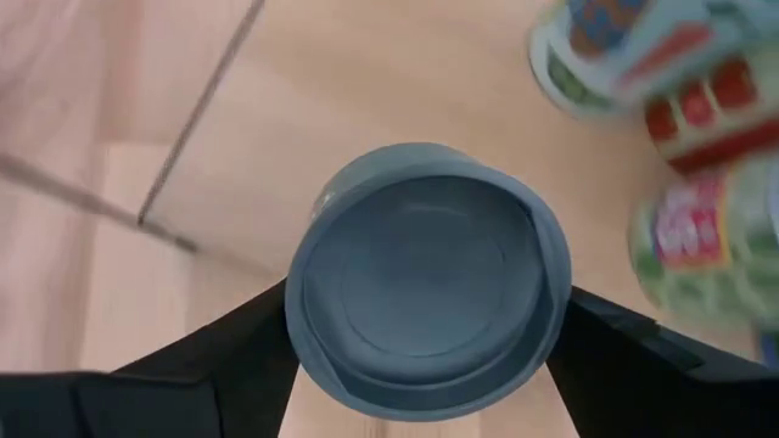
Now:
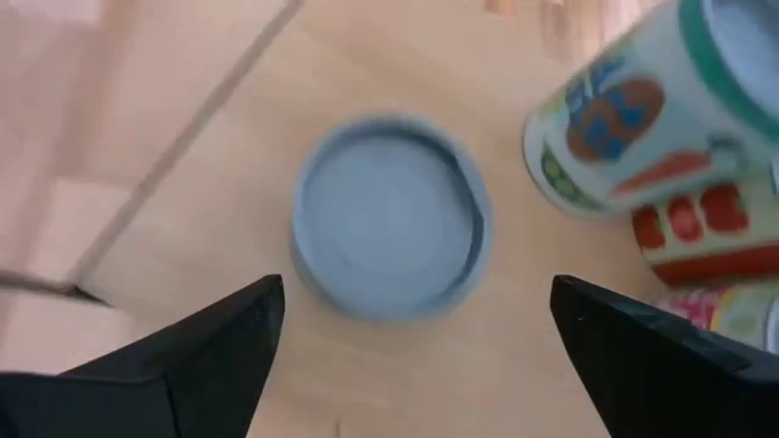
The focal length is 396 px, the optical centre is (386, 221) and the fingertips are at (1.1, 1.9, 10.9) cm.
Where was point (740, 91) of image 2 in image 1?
out of view
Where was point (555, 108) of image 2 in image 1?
[556, 12]
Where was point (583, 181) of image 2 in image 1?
[590, 79]
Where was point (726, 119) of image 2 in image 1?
out of view
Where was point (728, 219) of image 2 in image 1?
[738, 95]
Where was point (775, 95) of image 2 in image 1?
out of view
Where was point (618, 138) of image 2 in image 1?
[619, 24]
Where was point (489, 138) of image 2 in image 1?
[495, 54]
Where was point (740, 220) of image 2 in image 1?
[750, 94]
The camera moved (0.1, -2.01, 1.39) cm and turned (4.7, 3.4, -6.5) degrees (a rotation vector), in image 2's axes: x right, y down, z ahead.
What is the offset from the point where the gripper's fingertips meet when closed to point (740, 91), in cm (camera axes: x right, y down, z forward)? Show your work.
In image 1: out of view, so can't triangulate
Estimated depth ≈ 10.5 cm
Right of the camera = (x - centre x) * depth / focal length = (740 - 386) * 10.5 / 396 = 9.4 cm
Down from the camera = (y - centre y) * depth / focal length = (91 - 221) * 10.5 / 396 = -3.4 cm
From the fingertips = (right, down, depth) - fingertips = (9.4, -3.4, 10.5) - (1.1, 1.9, 10.9) = (8.3, -5.3, -0.4) cm
Between the fingers? no
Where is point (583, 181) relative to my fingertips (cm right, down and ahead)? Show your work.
In image 1: (590, 79)
Lens distortion: small
With the camera's turn undone = (590, 79) rotated by (-4.7, -3.4, 6.5) degrees = (569, 139)
Shift in y = 139 - 181 = -42 px
Pixels from centre = 139 - 221 = -82 px
Depth = (focal length * move down - pixels from centre * move ahead) / shift = (396 * (-2.01) - (-82) * 1.39) / (-42) = (-795.96 - (-113.98)) / (-42) = -681.98 / (-42) = 16.2 cm
Right of the camera = (x - centre x) * depth / focal length = (583 - 386) * 16.2 / 396 = 8.1 cm
Down from the camera = (y - centre y) * depth / focal length = (181 - 221) * 16.2 / 396 = -1.6 cm
From the fingertips = (right, down, depth) - fingertips = (8.1, -1.6, 16.2) - (1.1, 1.9, 10.9) = (7.0, -3.5, 5.3) cm
Between the fingers? no
